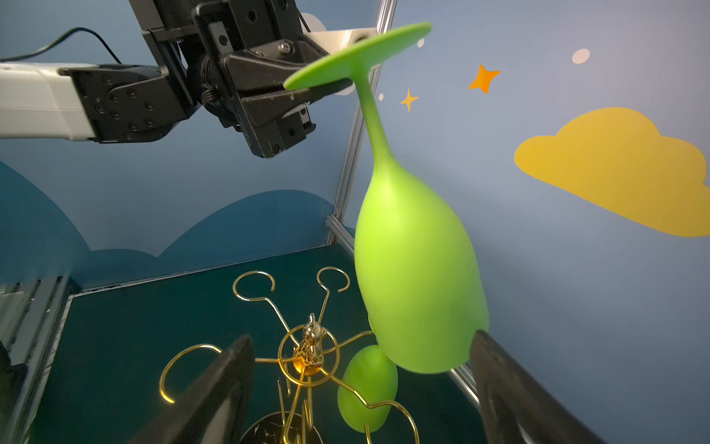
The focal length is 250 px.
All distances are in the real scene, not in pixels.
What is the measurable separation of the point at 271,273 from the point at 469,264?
72.4 centimetres

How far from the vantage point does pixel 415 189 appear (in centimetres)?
13.9

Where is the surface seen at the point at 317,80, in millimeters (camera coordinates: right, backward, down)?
(-19, -115, -53)

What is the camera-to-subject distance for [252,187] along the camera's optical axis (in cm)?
74.6

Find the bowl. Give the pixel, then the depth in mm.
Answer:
[418,269], 128 mm

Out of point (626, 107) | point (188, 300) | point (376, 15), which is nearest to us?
point (626, 107)

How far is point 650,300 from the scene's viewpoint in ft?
1.189

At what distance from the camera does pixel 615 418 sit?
0.403 metres

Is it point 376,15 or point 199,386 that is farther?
point 376,15

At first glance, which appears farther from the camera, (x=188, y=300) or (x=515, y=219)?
(x=188, y=300)

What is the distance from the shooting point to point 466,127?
1.838 ft

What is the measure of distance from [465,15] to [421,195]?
1.940 ft

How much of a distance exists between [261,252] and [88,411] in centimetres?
49.8

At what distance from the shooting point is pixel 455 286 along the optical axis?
0.426 feet

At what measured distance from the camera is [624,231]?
0.378 metres

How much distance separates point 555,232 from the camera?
17.52 inches

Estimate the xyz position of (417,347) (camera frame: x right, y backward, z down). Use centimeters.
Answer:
(3.3, -13.8, 7.5)

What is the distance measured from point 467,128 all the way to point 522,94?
0.377ft
